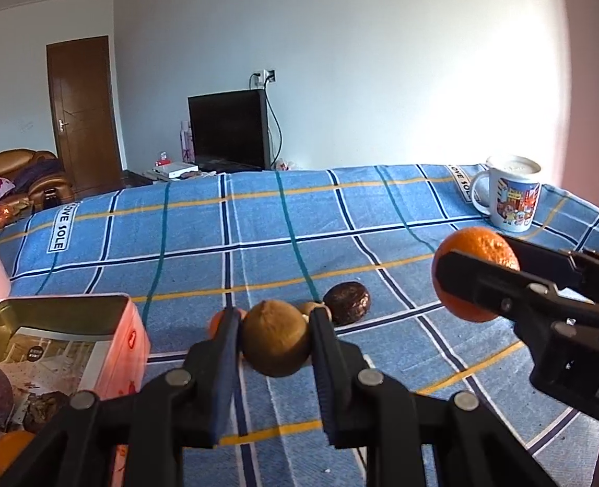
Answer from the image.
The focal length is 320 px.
**I'd like the distance from the camera to the point at (94, 128). (in m) Leave out the unit.**
3.45

**In this image, which is closer: the point at (41, 59) or the point at (109, 35)?**
point at (41, 59)

**Compared to the point at (397, 17), how much farther from the lens is the point at (116, 106) in m? Leave out the unit.**
2.53

**please estimate depth for the point at (162, 59)
(in m) Leave out the unit.**
2.38

**quick q: the point at (365, 192) under 0.7 m from the cam? Return a boolean.**
true

